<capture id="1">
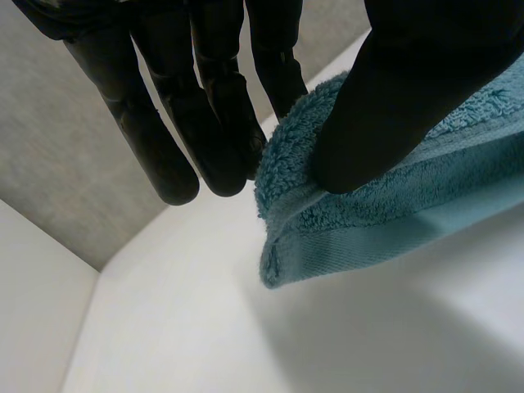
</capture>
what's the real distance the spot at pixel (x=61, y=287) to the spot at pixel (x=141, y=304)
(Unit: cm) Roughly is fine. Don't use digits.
Nineteen centimetres.
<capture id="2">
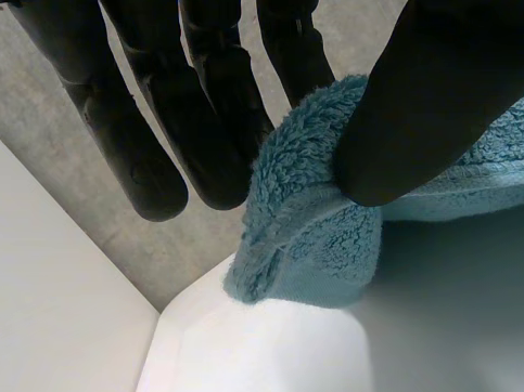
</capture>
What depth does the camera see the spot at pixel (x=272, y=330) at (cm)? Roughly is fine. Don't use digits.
Forty-one centimetres.
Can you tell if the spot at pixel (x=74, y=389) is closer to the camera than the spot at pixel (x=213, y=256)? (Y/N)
Y.
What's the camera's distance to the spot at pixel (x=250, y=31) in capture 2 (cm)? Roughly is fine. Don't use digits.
Sixty-one centimetres.
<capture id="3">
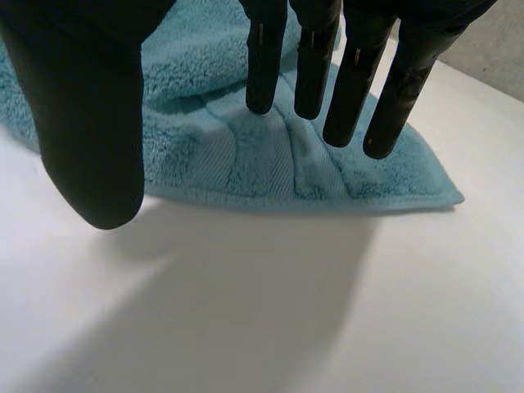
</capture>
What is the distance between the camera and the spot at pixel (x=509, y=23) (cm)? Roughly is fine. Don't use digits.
Fifty-one centimetres.
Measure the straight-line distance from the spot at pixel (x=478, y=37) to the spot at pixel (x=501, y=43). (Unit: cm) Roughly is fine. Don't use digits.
Three centimetres.
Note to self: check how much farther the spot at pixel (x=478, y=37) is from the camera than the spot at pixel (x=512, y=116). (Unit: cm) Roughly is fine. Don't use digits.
Eight centimetres.
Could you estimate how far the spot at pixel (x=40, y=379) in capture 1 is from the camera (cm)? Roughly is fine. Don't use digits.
Thirty-seven centimetres.
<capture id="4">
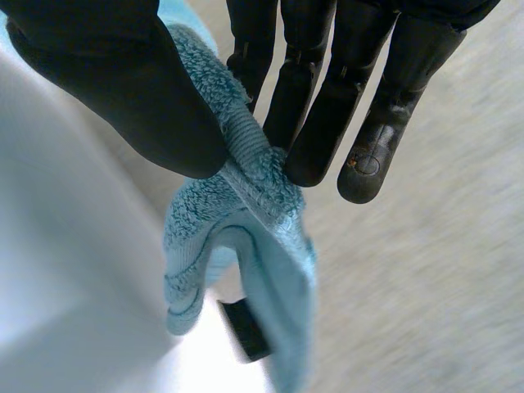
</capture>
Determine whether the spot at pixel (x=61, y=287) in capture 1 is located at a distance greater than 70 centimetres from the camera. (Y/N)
N.
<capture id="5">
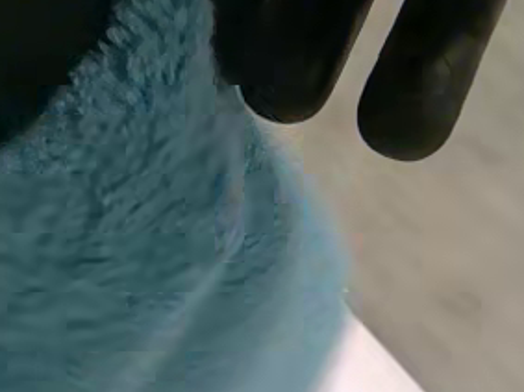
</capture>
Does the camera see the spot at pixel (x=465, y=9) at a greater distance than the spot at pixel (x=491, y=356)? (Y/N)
N.
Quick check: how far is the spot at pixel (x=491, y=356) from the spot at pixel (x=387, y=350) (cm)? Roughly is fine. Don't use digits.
Eight centimetres.
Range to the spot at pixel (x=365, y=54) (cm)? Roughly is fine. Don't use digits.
Sixty-one centimetres.
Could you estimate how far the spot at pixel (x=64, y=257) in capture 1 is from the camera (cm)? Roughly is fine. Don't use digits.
Fifty-eight centimetres.
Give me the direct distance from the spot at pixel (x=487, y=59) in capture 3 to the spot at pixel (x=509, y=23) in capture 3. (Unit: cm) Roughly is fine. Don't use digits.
Five centimetres.
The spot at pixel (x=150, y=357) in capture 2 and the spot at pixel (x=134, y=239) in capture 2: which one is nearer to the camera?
The spot at pixel (x=150, y=357) in capture 2.
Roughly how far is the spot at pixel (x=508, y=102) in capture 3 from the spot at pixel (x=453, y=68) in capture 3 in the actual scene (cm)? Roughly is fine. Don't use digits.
Eleven centimetres.
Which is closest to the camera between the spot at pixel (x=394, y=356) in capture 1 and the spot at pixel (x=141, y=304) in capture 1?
The spot at pixel (x=394, y=356) in capture 1.
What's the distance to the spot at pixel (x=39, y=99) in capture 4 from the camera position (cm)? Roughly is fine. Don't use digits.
Sixty centimetres.
